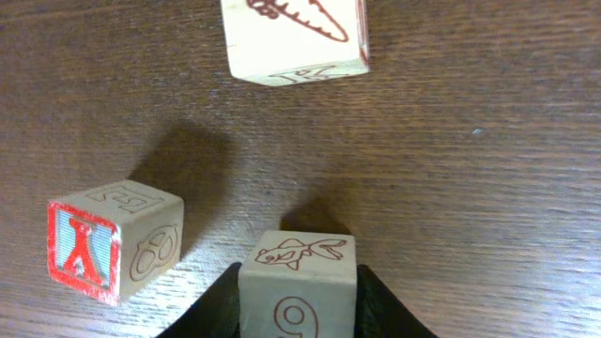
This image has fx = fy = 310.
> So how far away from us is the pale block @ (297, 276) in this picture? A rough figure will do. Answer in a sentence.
It's roughly 8cm from the lens.
